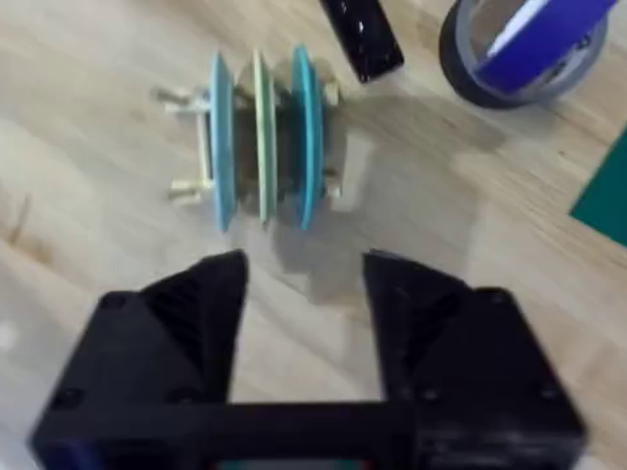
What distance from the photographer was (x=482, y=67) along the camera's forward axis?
0.27 metres

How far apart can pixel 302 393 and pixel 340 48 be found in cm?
27.3

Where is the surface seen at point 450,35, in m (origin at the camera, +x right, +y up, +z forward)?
(0.090, 0.132, 0.315)

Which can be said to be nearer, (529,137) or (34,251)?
(529,137)

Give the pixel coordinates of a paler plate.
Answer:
[264, 124]

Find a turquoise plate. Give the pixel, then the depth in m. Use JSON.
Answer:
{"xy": [221, 137], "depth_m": 0.247}

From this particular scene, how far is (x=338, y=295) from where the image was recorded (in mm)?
380

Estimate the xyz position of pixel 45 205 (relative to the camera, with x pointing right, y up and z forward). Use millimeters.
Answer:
(-215, 24, 377)

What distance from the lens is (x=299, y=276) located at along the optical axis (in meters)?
0.38

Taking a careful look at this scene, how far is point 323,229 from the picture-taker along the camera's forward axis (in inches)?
14.65

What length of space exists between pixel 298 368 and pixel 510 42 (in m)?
0.28

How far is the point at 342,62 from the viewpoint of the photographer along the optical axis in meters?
0.35

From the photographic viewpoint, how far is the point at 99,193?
374mm

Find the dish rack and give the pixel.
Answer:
[257, 196]

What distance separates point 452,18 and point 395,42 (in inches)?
1.53

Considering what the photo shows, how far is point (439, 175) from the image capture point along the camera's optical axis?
0.36 metres

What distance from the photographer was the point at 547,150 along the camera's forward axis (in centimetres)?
35.7

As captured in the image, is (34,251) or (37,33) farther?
(34,251)

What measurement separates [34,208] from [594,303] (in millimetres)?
447
